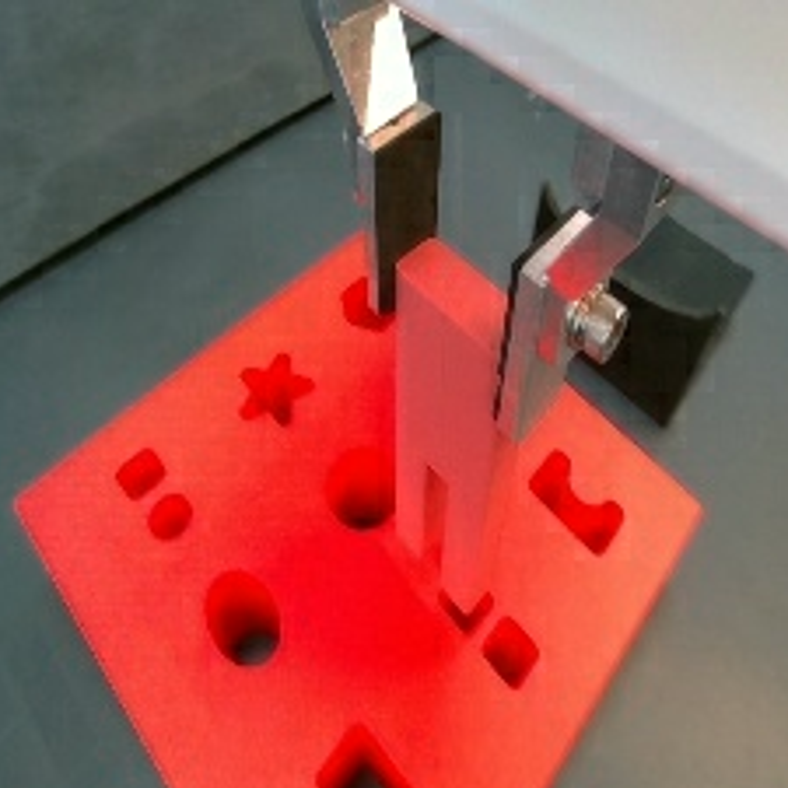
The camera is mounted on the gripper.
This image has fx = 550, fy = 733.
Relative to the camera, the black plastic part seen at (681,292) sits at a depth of 39.3 cm.
